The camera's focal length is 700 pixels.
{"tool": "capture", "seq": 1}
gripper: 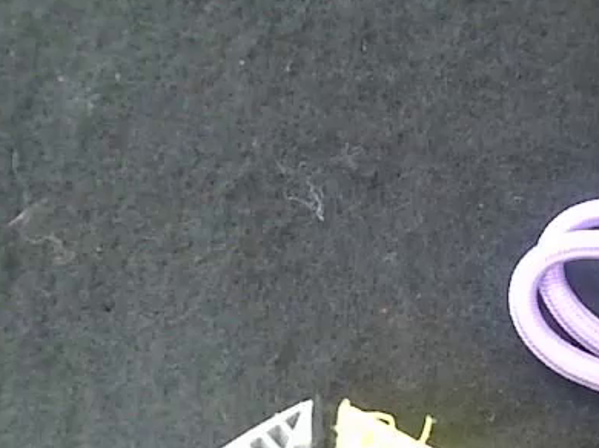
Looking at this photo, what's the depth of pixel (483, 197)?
147 millimetres.
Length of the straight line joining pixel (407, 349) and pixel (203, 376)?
43 millimetres.
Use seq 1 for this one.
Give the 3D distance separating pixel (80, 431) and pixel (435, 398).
73 millimetres.
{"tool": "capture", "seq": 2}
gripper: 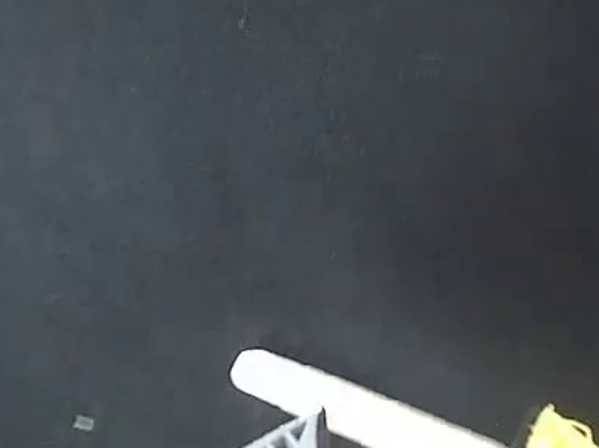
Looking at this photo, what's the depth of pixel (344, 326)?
178 millimetres.
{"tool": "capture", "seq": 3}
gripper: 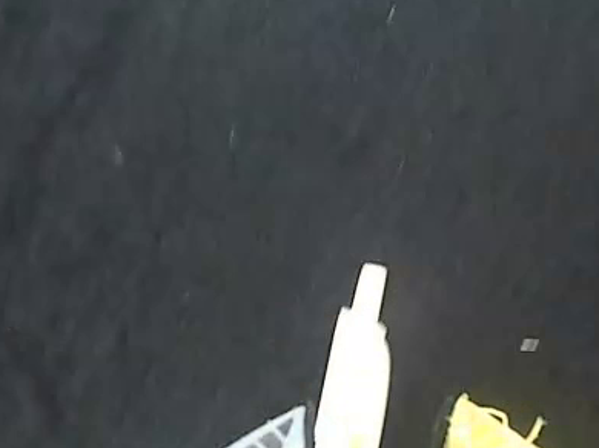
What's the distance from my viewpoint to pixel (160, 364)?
153 millimetres.
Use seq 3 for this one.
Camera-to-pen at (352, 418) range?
142 millimetres.
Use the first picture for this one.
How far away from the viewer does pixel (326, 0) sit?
157 millimetres.
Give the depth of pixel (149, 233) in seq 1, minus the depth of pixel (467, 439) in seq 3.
30 millimetres.
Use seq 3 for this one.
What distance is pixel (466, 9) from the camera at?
159 millimetres.
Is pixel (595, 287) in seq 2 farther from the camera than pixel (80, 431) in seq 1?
Yes.
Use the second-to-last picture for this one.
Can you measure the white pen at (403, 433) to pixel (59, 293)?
94 millimetres.
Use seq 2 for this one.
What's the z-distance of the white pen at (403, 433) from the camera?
171 millimetres.
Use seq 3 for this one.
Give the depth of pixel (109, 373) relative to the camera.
152 millimetres.
